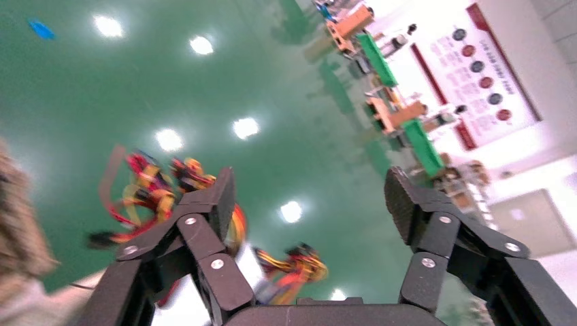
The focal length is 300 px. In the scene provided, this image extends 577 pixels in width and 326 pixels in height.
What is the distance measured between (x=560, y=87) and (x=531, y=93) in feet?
1.599

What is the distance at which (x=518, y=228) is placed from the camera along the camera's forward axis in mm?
6316

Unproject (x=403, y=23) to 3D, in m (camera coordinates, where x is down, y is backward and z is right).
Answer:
(-3.237, -6.667, 2.564)

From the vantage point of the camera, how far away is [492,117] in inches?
251.96

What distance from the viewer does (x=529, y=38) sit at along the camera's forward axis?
6.099 m

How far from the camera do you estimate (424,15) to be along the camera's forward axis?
6571 millimetres

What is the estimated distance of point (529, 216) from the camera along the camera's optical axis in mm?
6232

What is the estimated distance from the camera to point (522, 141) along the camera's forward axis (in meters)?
6.302

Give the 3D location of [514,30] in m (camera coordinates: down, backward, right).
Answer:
(-2.845, -6.162, 4.704)

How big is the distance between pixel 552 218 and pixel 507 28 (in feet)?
13.386

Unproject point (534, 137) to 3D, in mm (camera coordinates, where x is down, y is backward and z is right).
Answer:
(-610, -6227, 5172)

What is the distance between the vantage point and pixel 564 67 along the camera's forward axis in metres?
5.957

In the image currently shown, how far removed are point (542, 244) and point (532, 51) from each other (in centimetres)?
403.9

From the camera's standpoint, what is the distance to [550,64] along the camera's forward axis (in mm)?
6028

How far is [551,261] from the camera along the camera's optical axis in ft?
20.176
